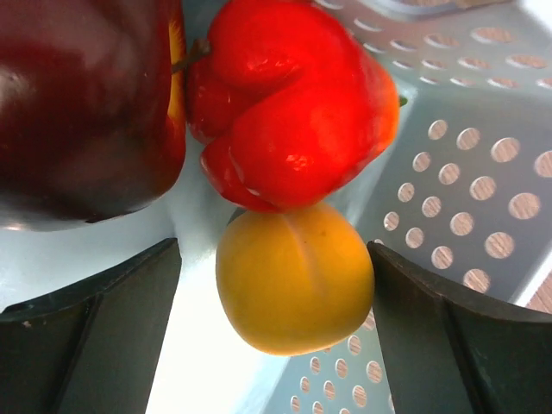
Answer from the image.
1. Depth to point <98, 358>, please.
8.1 cm
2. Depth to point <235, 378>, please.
19.8 cm
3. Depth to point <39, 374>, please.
6.2 cm
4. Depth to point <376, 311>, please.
13.1 cm
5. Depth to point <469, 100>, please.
12.9 cm
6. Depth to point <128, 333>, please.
9.7 cm
